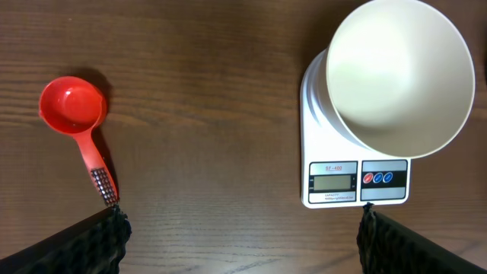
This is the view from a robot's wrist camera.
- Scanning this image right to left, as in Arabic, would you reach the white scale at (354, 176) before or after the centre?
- before
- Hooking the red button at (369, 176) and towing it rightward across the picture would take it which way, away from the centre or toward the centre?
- away from the centre
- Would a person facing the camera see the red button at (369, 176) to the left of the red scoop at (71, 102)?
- yes
